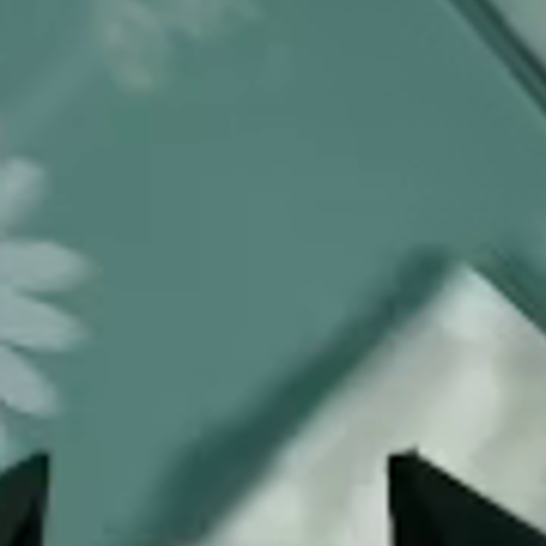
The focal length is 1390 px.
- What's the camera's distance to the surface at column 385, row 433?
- about 39.8cm
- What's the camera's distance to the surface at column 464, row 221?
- about 39.2cm
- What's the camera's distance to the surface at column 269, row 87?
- about 38.3cm
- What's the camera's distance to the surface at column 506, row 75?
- about 39.1cm
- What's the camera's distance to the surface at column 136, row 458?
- about 39.7cm
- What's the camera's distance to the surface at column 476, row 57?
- about 38.9cm
